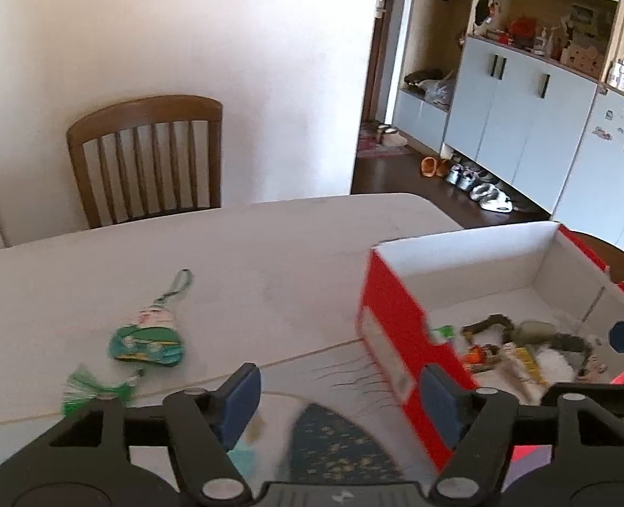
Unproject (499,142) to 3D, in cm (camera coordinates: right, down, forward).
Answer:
(113.3, -69.7, 219.7)

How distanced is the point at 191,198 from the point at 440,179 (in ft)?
6.263

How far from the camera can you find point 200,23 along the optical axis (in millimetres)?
989

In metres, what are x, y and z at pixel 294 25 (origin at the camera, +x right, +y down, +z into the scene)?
(-0.064, -0.708, 1.103)

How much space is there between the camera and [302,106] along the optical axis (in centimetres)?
128.7

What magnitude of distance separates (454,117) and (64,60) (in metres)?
2.366

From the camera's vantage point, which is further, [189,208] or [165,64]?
[189,208]

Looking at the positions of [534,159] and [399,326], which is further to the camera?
[534,159]

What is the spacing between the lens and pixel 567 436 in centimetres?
6.5

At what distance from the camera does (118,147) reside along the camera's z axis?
104.1 centimetres

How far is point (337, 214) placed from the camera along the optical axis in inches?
24.53

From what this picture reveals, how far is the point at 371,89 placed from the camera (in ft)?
10.195

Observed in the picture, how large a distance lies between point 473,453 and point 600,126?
2143 millimetres

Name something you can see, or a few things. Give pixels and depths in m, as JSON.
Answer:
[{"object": "green tasselled ornament", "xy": [148, 343], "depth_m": 0.349}, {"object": "dark blue gold-speckled fan", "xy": [340, 445], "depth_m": 0.320}]

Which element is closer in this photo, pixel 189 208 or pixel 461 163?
pixel 189 208

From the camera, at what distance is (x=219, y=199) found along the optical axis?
49.00 inches

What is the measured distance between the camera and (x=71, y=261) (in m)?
0.485

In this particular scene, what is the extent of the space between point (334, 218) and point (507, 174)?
2.011 meters
